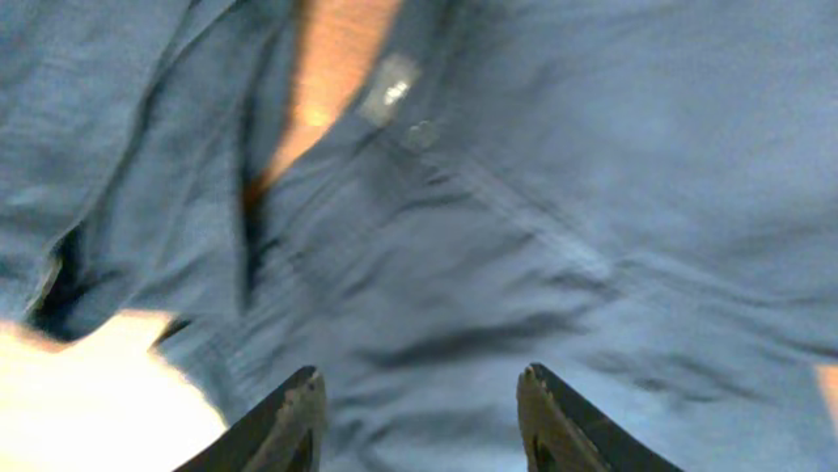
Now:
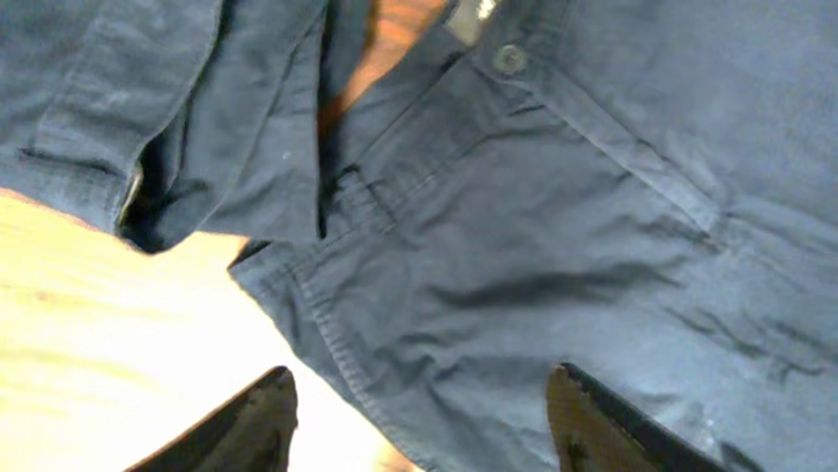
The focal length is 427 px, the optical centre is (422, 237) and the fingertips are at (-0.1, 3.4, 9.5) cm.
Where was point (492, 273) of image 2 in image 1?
[415, 332]
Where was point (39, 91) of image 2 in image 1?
out of view
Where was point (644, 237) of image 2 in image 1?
[549, 290]
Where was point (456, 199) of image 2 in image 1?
[376, 266]
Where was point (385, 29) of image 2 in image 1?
[302, 114]
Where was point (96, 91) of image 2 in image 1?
[9, 187]
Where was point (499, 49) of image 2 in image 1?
[406, 130]
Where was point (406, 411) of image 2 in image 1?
out of view
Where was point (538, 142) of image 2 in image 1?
[448, 211]
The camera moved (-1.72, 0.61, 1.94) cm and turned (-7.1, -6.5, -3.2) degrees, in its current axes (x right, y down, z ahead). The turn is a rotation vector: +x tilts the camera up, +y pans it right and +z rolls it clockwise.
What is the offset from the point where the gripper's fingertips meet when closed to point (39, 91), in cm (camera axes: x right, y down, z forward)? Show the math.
Match in image 1: out of view, so can't triangulate
Estimated depth ≈ 16.1 cm
Right of the camera ≈ -14.6 cm
Down from the camera ≈ -5.6 cm
Offset = (right, down, depth) - fingertips = (-14.6, -5.6, 16.1) - (-0.1, 3.4, 9.5) = (-14.5, -9.0, 6.6) cm
Is that point where the fingertips would close? no
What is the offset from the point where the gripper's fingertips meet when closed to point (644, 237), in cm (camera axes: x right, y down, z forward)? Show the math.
Match in image 1: (549, 290)
Lens distortion: small
Without the rotation = (549, 290) rotated by (7.1, 6.5, 3.2) degrees = (601, 246)
Shift in x = 601 - 644 = -43 px
Pixels from centre = 601 - 422 = 179 px
Depth = (focal length · move right - pixels from centre · move ahead) / shift = (427 · (-1.72) - 179 · 1.94) / (-43) = (-734.44 - 347.26) / (-43) = -1081.7 / (-43) = 25.2 cm
Right of the camera ≈ 13.3 cm
Down from the camera ≈ 0.1 cm
Offset = (right, down, depth) - fingertips = (13.3, 0.1, 25.2) - (-0.1, 3.4, 9.5) = (13.4, -3.3, 15.7) cm
Is that point where the fingertips would close? no
